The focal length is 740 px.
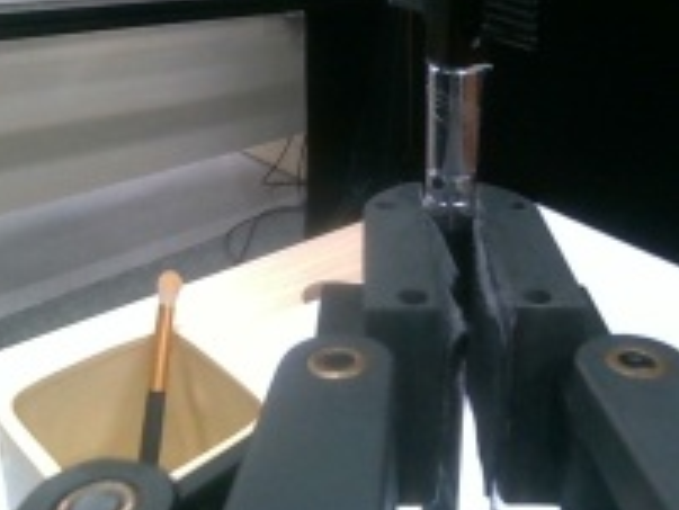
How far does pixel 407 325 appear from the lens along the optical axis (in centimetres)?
7.8

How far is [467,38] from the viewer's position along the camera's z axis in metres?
0.086

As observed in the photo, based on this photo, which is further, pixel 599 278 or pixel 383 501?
pixel 599 278

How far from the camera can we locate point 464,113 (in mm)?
90

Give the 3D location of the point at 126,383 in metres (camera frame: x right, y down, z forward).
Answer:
(-0.088, 0.053, 0.315)

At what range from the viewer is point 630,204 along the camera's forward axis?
1.234m

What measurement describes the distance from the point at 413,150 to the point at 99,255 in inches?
32.14

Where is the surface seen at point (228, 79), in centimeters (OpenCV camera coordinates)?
(-27.0, -43.1, 178.4)

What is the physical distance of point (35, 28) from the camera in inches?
39.93

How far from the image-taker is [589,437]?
0.068 metres

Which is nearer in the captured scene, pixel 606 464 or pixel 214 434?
pixel 606 464

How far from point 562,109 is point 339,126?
1.521 ft

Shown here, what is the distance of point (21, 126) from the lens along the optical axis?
1466 mm

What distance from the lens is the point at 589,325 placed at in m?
0.076

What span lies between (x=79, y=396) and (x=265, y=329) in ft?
0.712

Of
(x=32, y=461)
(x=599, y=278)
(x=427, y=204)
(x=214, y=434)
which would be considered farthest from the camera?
(x=599, y=278)

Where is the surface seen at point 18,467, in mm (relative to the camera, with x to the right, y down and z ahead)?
(-108, 72, 259)

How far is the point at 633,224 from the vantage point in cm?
123.8

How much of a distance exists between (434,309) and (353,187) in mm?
1558

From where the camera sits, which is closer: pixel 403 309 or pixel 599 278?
pixel 403 309

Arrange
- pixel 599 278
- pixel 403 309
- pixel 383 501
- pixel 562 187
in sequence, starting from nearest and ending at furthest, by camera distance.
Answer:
1. pixel 383 501
2. pixel 403 309
3. pixel 599 278
4. pixel 562 187

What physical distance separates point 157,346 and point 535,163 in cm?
118.3

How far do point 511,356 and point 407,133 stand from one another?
1.551 meters
